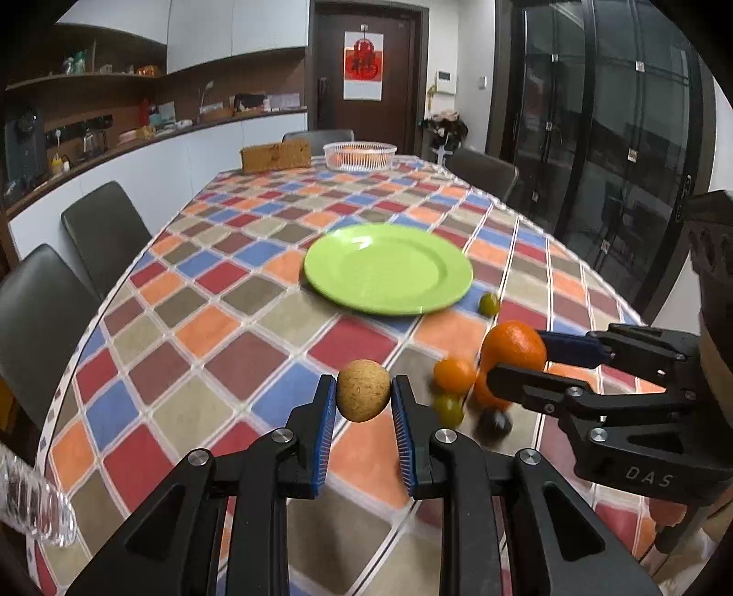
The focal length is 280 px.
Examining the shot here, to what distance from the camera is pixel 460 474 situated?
0.062 metres

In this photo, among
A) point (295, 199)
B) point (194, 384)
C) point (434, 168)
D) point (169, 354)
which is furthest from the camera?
point (434, 168)

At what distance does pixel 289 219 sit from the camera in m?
0.512

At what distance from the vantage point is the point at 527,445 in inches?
7.32

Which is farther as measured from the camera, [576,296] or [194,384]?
[576,296]

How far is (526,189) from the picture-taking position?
1557 millimetres

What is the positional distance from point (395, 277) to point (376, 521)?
27.8 cm

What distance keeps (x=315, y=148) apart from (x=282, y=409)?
1.273 metres

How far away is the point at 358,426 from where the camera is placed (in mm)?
206

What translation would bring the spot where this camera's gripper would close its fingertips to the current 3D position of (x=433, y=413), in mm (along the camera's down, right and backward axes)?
(2, 25, 36)

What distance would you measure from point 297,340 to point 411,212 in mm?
401

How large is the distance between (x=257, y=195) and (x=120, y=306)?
459 mm

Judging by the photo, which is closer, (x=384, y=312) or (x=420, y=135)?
(x=384, y=312)

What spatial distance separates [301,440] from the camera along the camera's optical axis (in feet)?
0.271

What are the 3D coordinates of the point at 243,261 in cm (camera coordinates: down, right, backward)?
(-7.5, -18.1, -39.2)

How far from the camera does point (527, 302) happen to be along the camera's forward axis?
0.333m

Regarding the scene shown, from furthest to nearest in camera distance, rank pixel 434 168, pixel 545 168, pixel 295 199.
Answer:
pixel 545 168
pixel 434 168
pixel 295 199

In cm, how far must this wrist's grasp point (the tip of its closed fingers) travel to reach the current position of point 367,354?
13.3

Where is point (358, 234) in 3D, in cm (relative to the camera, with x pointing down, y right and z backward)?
(-11.8, -0.8, -42.2)

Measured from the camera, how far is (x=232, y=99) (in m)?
1.504

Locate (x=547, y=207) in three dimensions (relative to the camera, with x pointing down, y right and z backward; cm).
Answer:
(-64.6, 114.3, -139.9)

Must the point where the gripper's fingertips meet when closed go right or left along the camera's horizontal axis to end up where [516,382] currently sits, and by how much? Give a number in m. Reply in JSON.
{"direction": "right", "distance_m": 0.071}

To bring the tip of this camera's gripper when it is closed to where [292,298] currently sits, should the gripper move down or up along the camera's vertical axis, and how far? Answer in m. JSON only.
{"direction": "up", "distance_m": 0.050}

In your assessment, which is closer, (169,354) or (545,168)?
(169,354)

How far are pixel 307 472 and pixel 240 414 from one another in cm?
16.7

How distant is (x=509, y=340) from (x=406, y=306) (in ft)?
0.545

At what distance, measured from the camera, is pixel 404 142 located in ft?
7.293
